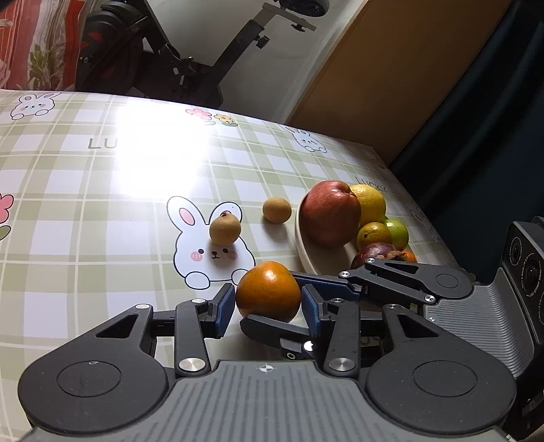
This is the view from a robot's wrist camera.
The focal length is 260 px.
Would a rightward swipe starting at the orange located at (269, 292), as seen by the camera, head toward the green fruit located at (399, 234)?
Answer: yes
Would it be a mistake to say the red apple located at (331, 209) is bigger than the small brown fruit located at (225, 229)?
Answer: no
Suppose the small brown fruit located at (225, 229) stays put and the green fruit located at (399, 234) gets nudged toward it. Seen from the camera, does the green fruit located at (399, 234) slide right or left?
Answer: left
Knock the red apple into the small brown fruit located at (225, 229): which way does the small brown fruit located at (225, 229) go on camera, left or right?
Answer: left
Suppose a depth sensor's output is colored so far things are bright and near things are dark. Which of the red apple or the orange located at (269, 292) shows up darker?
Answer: the orange
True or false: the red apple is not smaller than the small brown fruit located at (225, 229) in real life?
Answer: true
